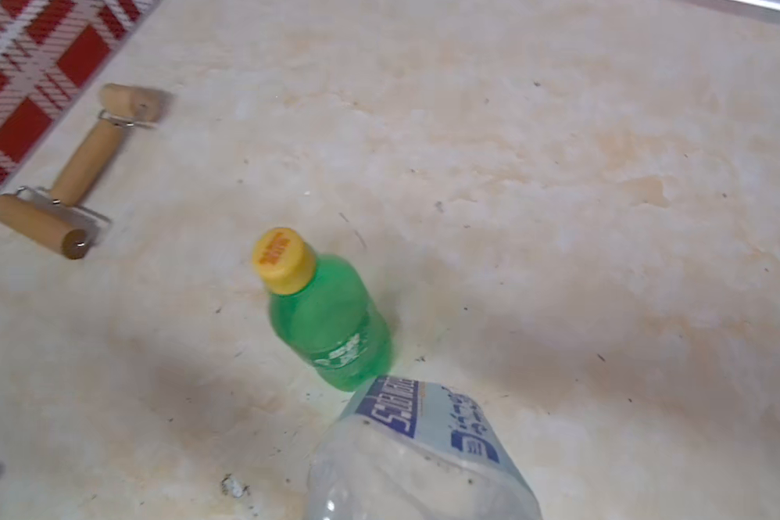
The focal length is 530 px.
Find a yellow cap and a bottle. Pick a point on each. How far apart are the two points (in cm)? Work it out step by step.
Yellow cap: pixel (281, 254), depth ≈ 27.6 cm
Bottle: pixel (328, 323), depth ≈ 31.4 cm
Difference in the image plane ≈ 3.8 cm
Depth difference = 31.4 − 27.6 = 3.8 cm
Distance = √(difference in the image plane² + depth difference²) = √(3.8² + 3.8²) = 5.4 cm
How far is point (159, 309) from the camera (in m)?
0.47
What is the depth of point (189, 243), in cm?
49.3
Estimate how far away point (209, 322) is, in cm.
45.8
